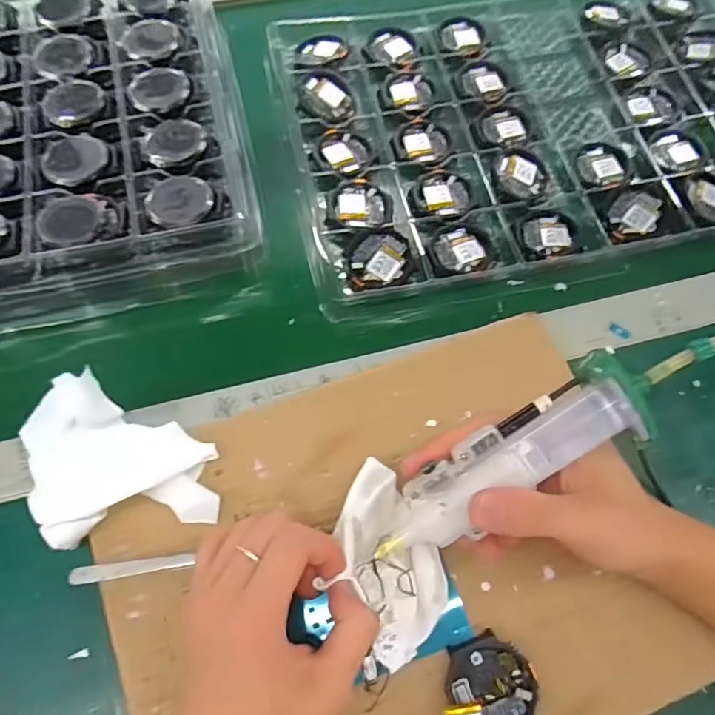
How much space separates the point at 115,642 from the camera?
0.278 meters

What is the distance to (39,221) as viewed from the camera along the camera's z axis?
1.227ft

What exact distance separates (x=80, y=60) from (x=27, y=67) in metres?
0.042

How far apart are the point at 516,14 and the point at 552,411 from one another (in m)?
0.468

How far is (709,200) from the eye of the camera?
0.428 metres

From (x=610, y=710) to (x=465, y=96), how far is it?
18.93 inches

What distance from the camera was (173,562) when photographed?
29.5 centimetres

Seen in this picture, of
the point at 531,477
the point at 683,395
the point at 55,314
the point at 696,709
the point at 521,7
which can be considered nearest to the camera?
the point at 531,477

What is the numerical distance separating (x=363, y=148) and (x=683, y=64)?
310 millimetres

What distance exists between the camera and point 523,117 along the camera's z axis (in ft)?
1.583

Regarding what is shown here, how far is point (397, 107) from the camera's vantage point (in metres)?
0.484

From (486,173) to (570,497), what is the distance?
0.301m

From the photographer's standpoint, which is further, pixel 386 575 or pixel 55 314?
pixel 55 314

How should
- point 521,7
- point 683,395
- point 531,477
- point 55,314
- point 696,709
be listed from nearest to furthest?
1. point 531,477
2. point 696,709
3. point 683,395
4. point 55,314
5. point 521,7

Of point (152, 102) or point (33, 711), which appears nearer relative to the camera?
point (33, 711)

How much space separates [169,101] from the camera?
431 millimetres

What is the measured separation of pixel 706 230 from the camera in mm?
417

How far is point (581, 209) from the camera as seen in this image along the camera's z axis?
16.65 inches

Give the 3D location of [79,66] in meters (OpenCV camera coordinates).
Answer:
(-0.218, -0.223, 0.449)

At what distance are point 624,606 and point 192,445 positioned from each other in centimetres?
27.6

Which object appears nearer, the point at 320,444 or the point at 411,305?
the point at 320,444

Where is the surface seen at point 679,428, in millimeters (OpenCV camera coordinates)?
(218, 51, 339)

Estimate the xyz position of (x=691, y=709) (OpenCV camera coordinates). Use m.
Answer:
(0.191, 0.202, 0.267)
